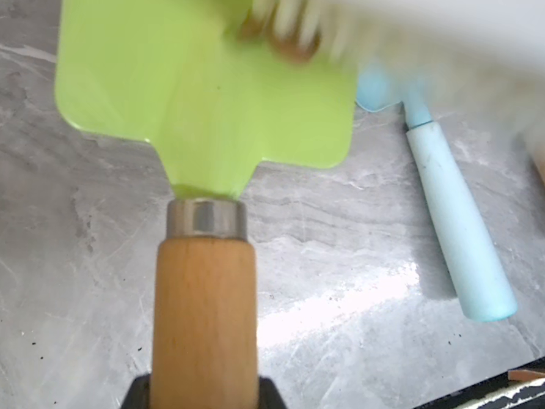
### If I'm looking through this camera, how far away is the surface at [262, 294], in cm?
25.0

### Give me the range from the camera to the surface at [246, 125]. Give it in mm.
95

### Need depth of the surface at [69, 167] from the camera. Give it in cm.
22.4

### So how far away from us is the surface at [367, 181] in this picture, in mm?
257

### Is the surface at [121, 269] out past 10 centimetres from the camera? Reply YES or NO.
YES

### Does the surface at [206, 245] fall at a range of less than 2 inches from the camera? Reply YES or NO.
NO

